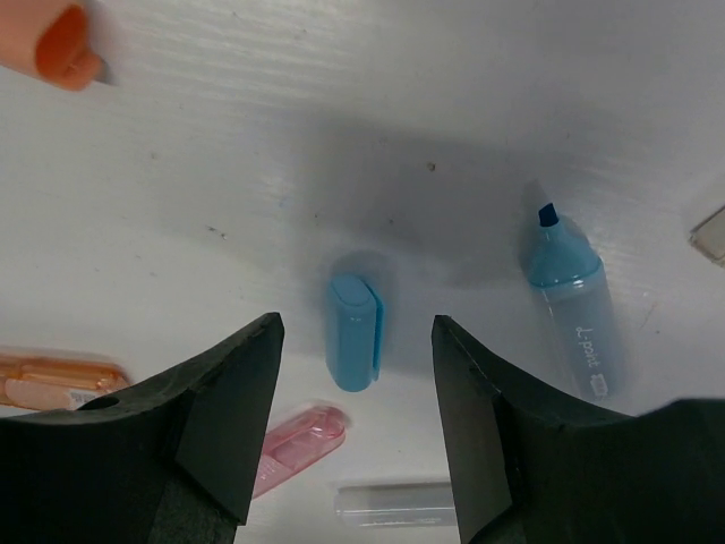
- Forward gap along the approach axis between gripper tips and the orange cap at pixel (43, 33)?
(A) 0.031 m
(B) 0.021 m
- (A) 0.031 m
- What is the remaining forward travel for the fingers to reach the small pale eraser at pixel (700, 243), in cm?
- 1.6 cm
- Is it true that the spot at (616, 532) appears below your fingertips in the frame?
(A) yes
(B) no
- (A) yes
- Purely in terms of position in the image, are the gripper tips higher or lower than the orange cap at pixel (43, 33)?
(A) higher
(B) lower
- (B) lower
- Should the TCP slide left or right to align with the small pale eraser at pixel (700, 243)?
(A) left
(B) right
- (B) right
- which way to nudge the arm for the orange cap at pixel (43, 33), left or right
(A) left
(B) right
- (A) left
